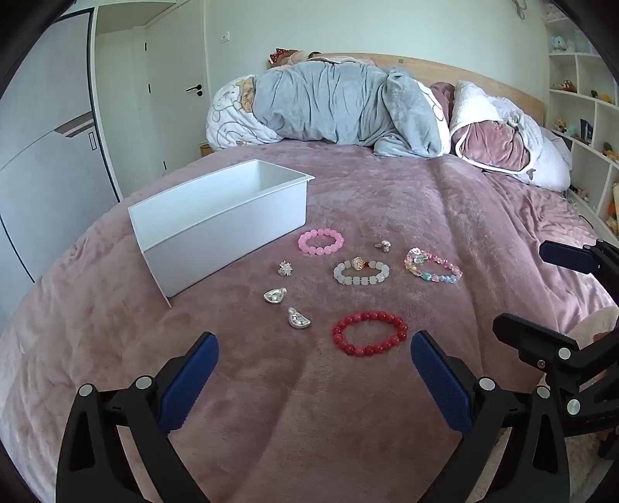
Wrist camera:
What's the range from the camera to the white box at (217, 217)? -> 29.3 cm
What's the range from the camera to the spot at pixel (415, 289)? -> 27.2 cm
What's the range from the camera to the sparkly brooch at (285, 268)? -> 32.4 cm
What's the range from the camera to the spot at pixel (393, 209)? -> 43.5 cm
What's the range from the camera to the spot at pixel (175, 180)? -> 62.3 cm
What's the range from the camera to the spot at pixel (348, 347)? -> 22.5 cm
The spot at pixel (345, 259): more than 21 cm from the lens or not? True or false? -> True
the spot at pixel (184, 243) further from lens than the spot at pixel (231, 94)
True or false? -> False
